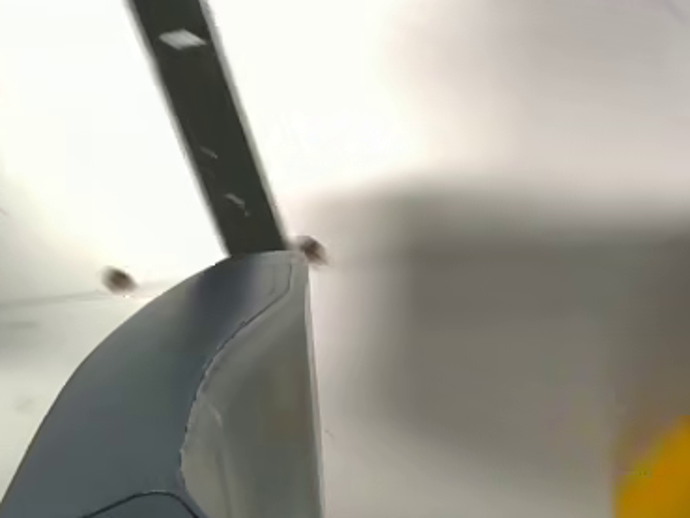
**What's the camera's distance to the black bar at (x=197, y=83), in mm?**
189 mm

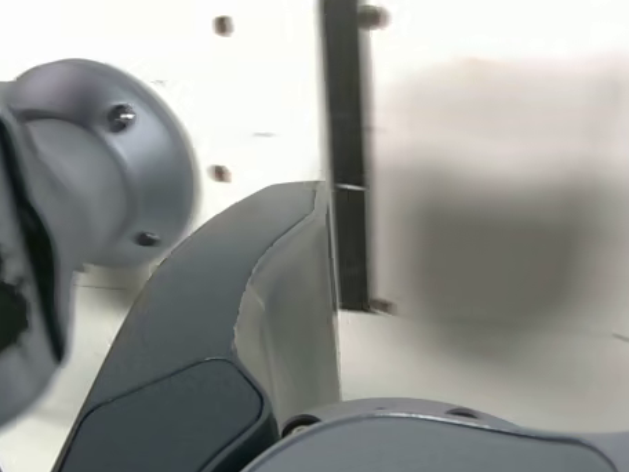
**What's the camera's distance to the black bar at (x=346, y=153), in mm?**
237 mm

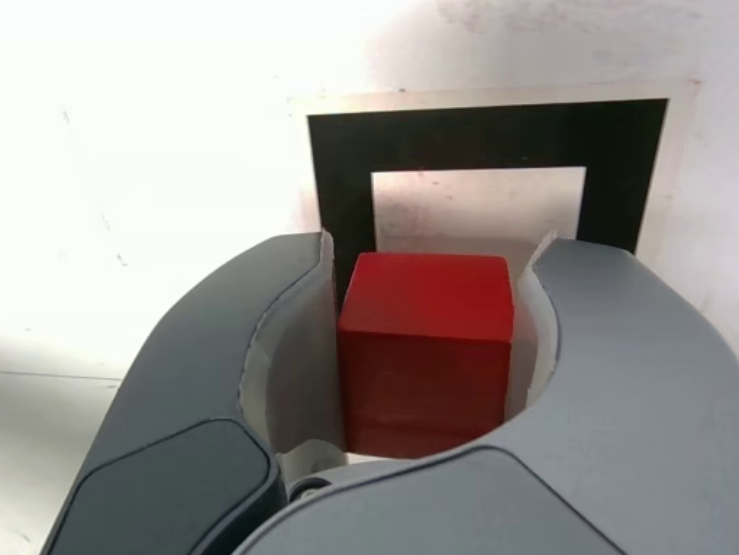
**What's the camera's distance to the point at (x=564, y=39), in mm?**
149 mm

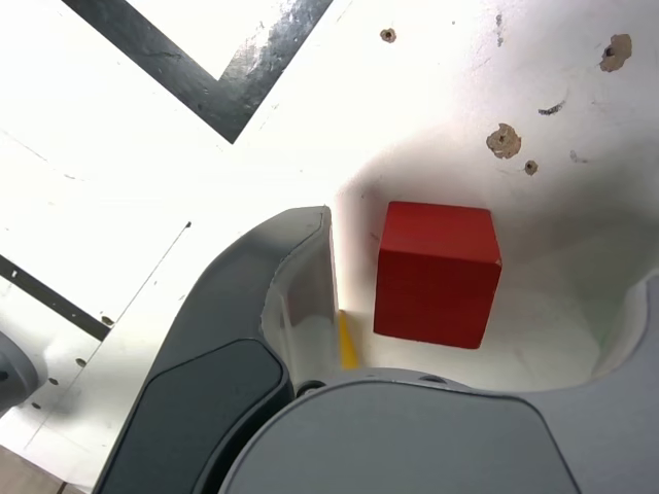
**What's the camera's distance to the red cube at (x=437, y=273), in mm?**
136 mm

